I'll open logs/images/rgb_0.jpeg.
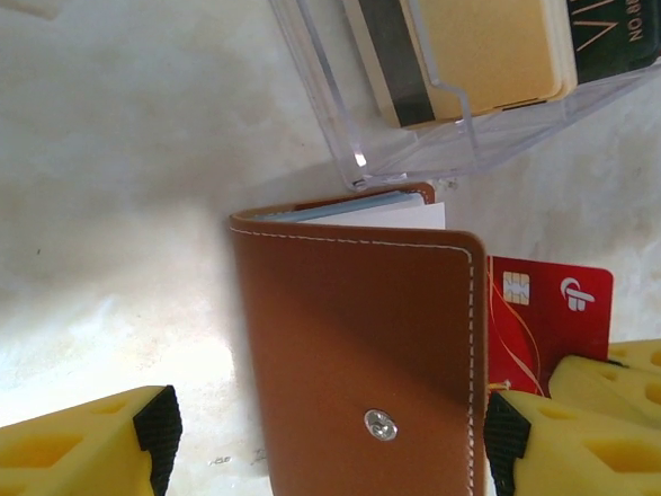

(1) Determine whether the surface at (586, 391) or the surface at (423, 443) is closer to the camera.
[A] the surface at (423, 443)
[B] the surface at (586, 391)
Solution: [A] the surface at (423, 443)
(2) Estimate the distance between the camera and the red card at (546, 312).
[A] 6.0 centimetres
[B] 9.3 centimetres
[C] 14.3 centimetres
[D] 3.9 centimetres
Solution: [C] 14.3 centimetres
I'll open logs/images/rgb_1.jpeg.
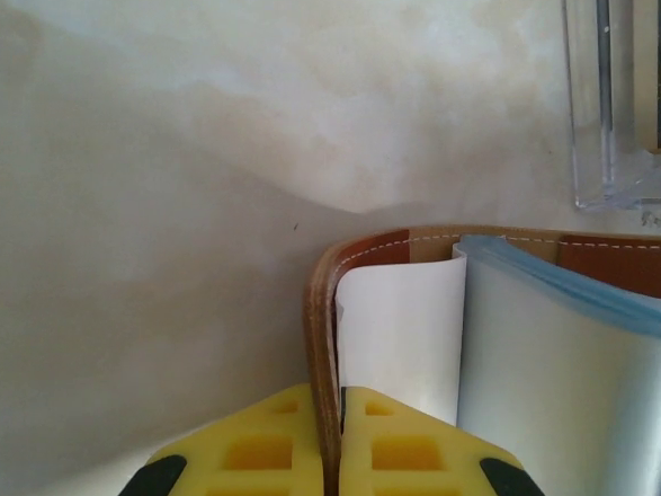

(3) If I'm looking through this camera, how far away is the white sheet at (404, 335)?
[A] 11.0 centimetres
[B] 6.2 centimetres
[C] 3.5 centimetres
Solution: [A] 11.0 centimetres
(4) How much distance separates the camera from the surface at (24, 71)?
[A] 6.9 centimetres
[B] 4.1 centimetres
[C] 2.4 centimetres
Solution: [A] 6.9 centimetres
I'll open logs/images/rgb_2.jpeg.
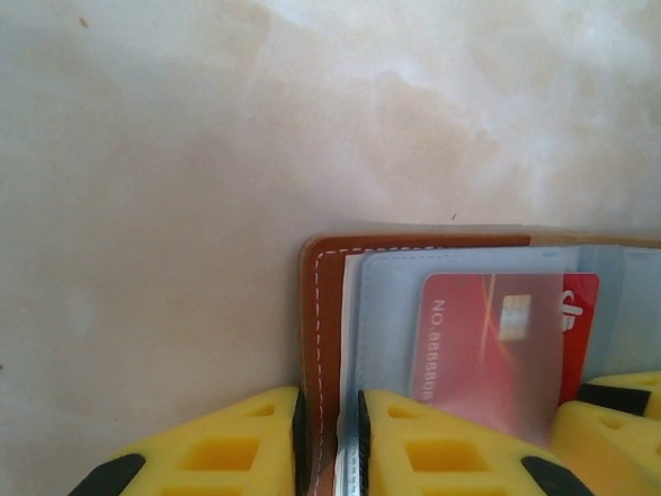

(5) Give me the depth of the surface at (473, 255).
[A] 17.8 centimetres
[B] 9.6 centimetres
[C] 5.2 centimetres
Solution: [B] 9.6 centimetres
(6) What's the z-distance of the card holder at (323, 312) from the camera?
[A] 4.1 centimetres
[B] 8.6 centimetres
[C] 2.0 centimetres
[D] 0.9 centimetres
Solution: [B] 8.6 centimetres
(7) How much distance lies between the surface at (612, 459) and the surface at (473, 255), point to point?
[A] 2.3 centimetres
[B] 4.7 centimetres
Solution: [B] 4.7 centimetres
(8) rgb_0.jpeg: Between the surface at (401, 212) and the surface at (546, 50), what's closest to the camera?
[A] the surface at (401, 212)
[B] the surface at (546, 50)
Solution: [B] the surface at (546, 50)
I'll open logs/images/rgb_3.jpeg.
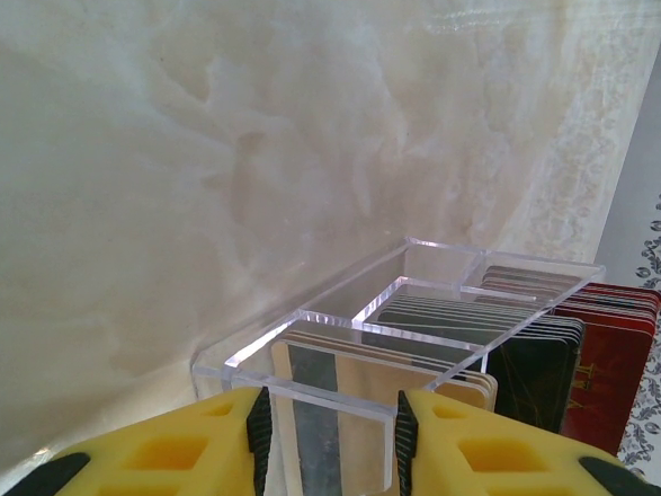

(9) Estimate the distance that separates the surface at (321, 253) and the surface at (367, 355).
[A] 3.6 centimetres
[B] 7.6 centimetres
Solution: [A] 3.6 centimetres
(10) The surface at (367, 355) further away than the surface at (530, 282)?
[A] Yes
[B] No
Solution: [B] No
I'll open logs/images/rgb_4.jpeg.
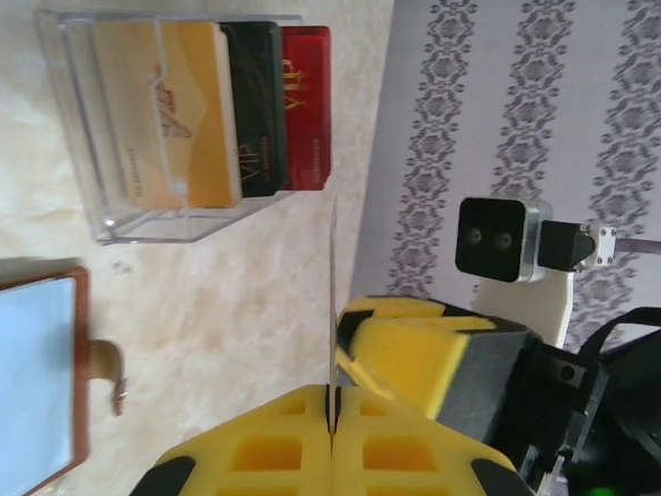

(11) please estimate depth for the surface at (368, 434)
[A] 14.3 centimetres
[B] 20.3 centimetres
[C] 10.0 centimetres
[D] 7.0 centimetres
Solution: [D] 7.0 centimetres
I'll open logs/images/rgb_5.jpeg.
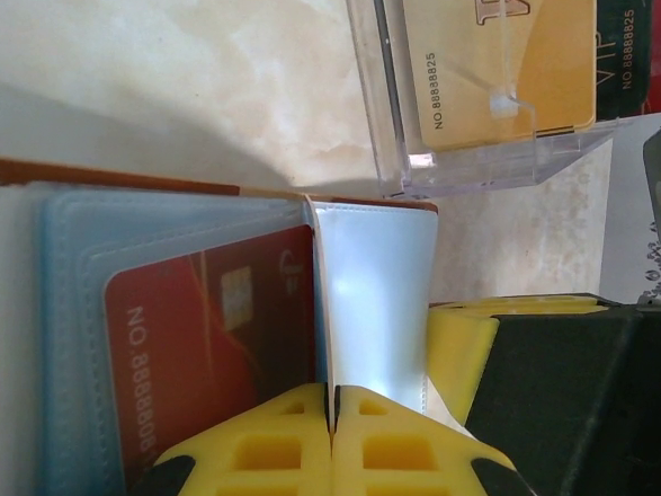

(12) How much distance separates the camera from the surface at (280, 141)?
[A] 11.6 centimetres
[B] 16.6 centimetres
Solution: [A] 11.6 centimetres
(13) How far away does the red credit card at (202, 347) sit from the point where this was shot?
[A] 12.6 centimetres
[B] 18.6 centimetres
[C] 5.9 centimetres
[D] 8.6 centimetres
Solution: [D] 8.6 centimetres
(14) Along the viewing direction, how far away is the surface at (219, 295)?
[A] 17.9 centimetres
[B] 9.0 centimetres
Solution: [B] 9.0 centimetres
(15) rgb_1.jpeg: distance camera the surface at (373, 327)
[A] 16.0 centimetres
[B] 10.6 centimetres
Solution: [B] 10.6 centimetres
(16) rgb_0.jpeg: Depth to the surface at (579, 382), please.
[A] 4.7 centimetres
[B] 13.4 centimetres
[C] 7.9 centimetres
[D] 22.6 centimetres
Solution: [B] 13.4 centimetres
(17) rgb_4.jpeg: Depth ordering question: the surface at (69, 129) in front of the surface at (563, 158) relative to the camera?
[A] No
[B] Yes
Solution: [B] Yes
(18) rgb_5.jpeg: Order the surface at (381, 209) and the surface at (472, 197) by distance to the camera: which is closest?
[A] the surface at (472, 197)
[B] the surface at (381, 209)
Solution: [B] the surface at (381, 209)
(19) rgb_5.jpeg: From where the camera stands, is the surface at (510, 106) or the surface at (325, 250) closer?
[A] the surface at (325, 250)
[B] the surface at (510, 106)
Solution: [A] the surface at (325, 250)
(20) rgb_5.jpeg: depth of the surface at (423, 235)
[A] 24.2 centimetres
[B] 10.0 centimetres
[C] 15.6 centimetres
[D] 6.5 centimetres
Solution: [C] 15.6 centimetres
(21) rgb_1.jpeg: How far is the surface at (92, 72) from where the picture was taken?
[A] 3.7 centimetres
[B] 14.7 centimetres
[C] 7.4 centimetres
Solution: [C] 7.4 centimetres
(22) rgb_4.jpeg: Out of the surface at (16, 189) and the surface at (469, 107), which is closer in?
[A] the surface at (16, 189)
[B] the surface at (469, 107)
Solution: [A] the surface at (16, 189)
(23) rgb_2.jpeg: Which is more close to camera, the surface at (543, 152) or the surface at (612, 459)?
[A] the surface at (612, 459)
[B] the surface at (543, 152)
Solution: [A] the surface at (612, 459)
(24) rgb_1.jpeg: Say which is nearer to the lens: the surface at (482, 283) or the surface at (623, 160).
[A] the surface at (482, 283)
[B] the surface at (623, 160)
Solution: [A] the surface at (482, 283)
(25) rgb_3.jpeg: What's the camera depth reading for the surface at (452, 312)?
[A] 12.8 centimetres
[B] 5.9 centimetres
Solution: [A] 12.8 centimetres
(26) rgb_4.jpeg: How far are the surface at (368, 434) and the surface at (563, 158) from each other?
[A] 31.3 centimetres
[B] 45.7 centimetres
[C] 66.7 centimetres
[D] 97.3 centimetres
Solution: [C] 66.7 centimetres
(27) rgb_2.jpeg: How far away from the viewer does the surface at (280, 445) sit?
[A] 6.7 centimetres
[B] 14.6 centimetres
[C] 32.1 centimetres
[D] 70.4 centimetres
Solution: [A] 6.7 centimetres
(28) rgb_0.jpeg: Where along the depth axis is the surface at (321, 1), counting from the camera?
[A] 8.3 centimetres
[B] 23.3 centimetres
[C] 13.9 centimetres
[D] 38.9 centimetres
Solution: [C] 13.9 centimetres
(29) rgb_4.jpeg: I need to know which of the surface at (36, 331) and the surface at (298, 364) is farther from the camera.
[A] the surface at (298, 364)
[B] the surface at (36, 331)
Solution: [A] the surface at (298, 364)
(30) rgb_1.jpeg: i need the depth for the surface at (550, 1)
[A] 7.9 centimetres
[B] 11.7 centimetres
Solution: [B] 11.7 centimetres
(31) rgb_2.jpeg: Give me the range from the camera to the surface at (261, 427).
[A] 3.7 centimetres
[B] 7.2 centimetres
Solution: [B] 7.2 centimetres
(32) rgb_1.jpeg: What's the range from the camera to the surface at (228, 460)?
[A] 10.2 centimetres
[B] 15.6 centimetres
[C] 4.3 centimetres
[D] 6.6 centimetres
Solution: [D] 6.6 centimetres
